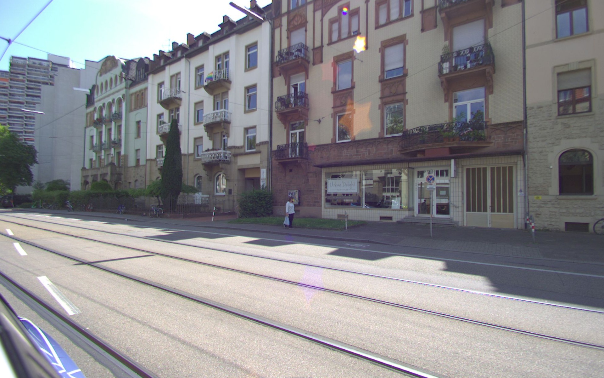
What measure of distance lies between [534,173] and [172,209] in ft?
75.6

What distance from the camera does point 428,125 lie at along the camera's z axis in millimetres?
17577

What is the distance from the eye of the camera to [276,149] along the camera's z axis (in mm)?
24620

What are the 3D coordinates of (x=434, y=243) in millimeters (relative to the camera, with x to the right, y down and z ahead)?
(5146, 2020, 11805)

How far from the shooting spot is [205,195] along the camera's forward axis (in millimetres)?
30051

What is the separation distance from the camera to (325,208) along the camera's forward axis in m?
21.6

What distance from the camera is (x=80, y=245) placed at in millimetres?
9814

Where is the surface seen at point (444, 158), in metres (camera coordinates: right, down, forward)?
(7.86, -1.50, 16.77)

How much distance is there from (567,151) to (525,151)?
1.66 meters

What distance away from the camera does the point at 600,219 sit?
1318 centimetres

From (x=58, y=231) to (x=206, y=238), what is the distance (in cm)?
752

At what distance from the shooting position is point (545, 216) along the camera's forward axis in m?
14.3

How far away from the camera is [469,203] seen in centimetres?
1648

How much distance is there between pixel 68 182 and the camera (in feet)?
194

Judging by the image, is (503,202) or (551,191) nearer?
(551,191)

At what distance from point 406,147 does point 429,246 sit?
27.9 ft

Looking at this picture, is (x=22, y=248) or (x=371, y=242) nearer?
(x=22, y=248)

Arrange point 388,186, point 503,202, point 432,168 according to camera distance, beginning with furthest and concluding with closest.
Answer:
point 388,186 → point 432,168 → point 503,202

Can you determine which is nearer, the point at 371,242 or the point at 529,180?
the point at 371,242

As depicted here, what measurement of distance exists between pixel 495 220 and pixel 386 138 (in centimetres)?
718

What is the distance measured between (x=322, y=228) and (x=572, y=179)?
50.8ft

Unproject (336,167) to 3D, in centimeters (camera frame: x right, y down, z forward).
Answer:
(264, -131, 2109)

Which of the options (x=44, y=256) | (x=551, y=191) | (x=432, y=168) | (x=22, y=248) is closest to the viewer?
(x=44, y=256)
